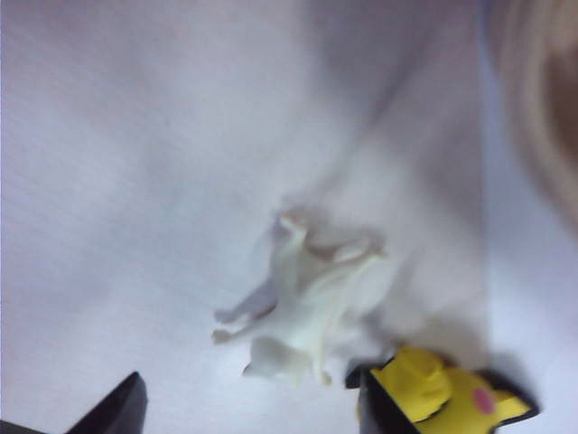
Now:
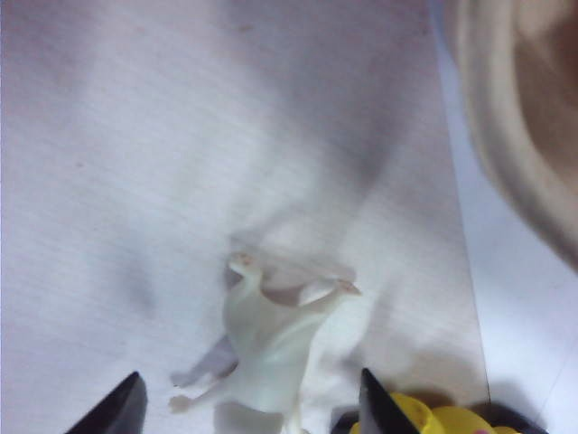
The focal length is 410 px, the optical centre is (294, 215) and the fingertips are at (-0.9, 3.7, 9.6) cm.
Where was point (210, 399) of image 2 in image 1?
[248, 334]
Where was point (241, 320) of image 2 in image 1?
[285, 268]
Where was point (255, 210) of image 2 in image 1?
[306, 175]
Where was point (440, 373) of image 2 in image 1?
[448, 337]
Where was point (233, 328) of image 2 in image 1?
[276, 275]
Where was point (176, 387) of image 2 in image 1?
[219, 322]
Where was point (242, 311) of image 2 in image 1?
[285, 261]
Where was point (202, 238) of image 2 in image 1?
[258, 195]
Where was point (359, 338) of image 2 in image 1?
[382, 298]
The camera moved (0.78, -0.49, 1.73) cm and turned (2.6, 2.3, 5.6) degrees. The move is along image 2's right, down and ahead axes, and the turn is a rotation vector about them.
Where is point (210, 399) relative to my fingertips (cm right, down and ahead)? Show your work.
In image 1: (248, 334)
Lens distortion: small
Corrected for the turn = (248, 334) rotated by (-2.6, -2.3, -5.6) degrees = (243, 360)
Shift in y = 360 - 399 = -39 px
Pixels from centre = 360 - 215 = 145 px
Depth = (focal length * move down - pixels from centre * move ahead) / shift = (410 * (-0.49) - 145 * 1.73) / (-39) = (-200.9 - 250.85) / (-39) = -451.75 / (-39) = 11.6 cm
Right of the camera = (x - centre x) * depth / focal length = (210 - 294) * 11.6 / 410 = -2.4 cm
Down from the camera = (y - centre y) * depth / focal length = (399 - 215) * 11.6 / 410 = 5.2 cm
Offset = (right, down, depth) - fingertips = (-2.4, 5.2, 11.6) - (-0.9, 3.7, 9.6) = (-1.5, 1.5, 2.0) cm
Between the fingers? no
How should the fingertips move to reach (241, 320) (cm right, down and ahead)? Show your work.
In image 1: (285, 268)
Lens distortion: small
Corrected for the turn = (285, 268) rotated by (-2.6, -2.3, -5.6) degrees = (275, 289)
Shift in x = 275 - 241 = 34 px
Pixels from centre = 275 - 294 = -19 px
Depth = (focal length * move right - pixels from centre * move ahead) / shift = (410 * 0.78 - (-19) * 1.73) / 34 = (319.8 - (-32.87)) / 34 = 352.67 / 34 = 10.4 cm
Right of the camera = (x - centre x) * depth / focal length = (241 - 294) * 10.4 / 410 = -1.3 cm
Down from the camera = (y - centre y) * depth / focal length = (320 - 215) * 10.4 / 410 = 2.7 cm
Offset = (right, down, depth) - fingertips = (-1.3, 2.7, 10.4) - (-0.9, 3.7, 9.6) = (-0.4, -1.0, 0.8) cm
Between the fingers? maybe
